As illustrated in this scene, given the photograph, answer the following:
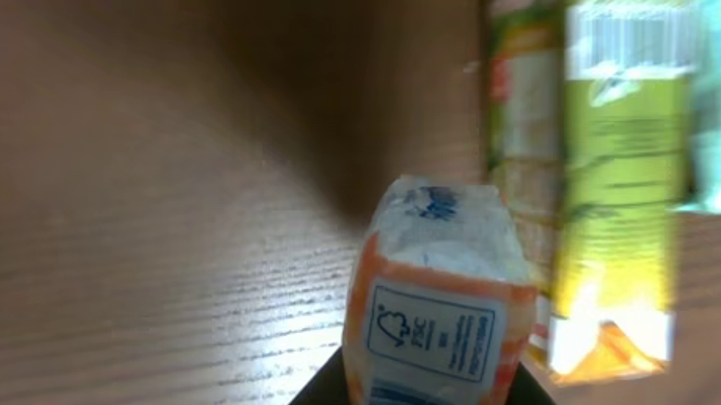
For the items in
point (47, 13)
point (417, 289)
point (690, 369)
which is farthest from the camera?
point (690, 369)

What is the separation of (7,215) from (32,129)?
29mm

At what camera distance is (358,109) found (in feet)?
0.579

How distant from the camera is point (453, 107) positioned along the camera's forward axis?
7.10 inches

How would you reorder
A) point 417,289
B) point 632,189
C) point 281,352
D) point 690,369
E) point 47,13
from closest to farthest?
point 417,289 → point 632,189 → point 47,13 → point 281,352 → point 690,369

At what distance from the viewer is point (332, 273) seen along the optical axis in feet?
0.616

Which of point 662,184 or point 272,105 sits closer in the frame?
point 662,184

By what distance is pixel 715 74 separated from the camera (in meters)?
0.164

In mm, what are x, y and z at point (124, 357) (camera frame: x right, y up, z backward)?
(-80, -53, -185)

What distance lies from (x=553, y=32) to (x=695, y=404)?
0.651 ft

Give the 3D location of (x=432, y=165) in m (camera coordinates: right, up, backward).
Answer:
(0.027, 0.013, -0.184)

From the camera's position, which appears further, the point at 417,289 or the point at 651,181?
the point at 651,181

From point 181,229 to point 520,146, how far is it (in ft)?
0.379

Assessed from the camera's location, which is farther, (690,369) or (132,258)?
(690,369)

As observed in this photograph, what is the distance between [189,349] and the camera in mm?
187

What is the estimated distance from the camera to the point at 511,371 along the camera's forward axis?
0.223 ft

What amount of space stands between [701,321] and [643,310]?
10.3 cm

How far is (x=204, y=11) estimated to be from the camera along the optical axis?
16.5 cm

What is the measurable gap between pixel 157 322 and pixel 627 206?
0.156m

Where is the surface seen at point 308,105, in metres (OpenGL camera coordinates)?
(-0.017, 0.033, -0.174)

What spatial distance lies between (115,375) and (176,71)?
0.349 feet

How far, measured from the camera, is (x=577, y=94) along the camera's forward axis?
0.125 meters

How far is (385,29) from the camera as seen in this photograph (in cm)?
17.2
